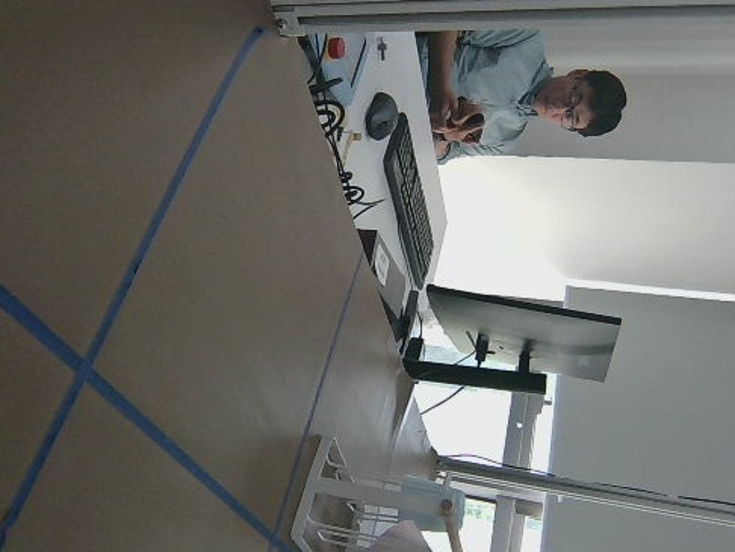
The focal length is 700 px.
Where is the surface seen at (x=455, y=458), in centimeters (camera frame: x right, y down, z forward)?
(19.6, 40.7, 157.3)

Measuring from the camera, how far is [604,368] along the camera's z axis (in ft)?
4.569

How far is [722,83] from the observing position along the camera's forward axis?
2.397 metres

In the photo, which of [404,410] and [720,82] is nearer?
[404,410]

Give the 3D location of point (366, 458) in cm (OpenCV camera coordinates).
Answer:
(-0.1, 27.8, 106.6)

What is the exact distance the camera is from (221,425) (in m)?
0.624

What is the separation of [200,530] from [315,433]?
0.860 ft

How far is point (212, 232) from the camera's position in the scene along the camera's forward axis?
581mm

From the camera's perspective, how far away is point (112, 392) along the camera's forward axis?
474mm

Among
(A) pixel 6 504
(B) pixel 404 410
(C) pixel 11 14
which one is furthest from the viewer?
(B) pixel 404 410

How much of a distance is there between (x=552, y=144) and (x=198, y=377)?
2101 mm

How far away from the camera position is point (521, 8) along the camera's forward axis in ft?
1.894

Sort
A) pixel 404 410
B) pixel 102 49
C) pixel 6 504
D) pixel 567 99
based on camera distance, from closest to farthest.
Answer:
pixel 6 504, pixel 102 49, pixel 404 410, pixel 567 99

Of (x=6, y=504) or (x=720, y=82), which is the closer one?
(x=6, y=504)

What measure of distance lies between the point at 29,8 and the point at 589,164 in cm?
226.6

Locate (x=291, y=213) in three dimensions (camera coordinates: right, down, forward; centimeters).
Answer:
(-7.9, -6.4, 72.7)

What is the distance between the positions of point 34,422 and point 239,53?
0.349 m

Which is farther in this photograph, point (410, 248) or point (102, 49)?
point (410, 248)

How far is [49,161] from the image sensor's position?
1.315ft

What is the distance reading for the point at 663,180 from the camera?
7.922ft

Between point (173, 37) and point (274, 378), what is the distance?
35.9 cm

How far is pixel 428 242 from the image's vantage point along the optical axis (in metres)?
1.727

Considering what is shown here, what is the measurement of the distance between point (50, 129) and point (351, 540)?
2.590 ft
